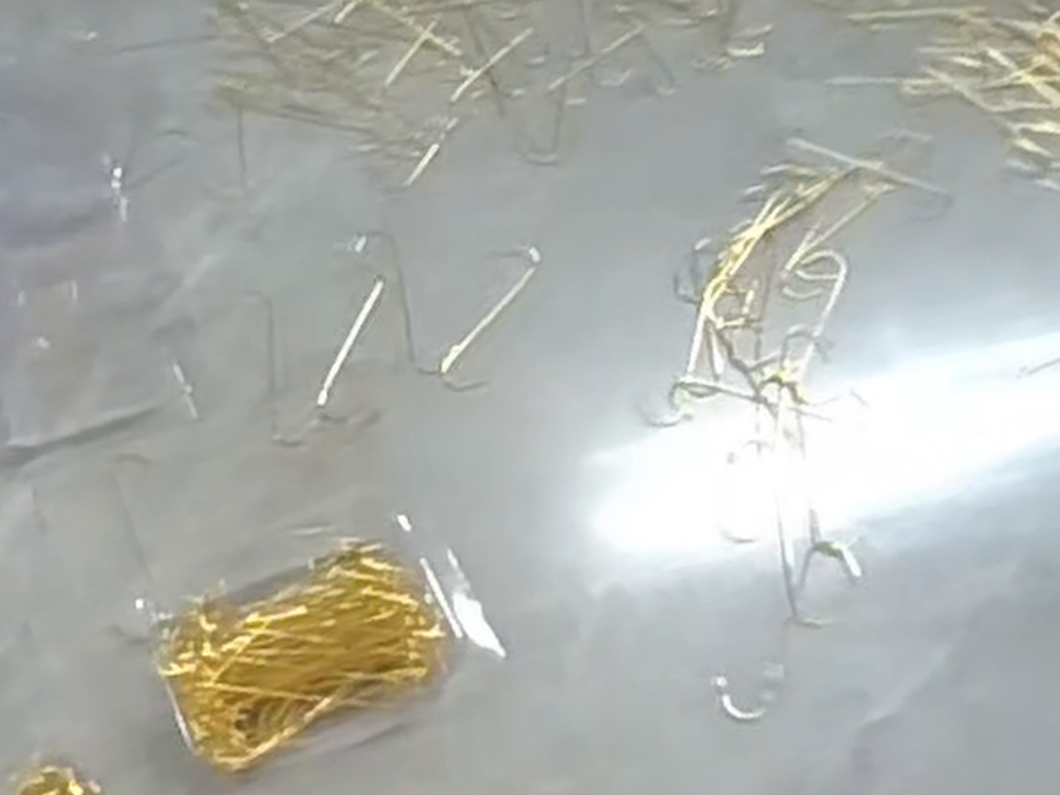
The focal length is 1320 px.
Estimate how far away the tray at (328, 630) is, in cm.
36.3
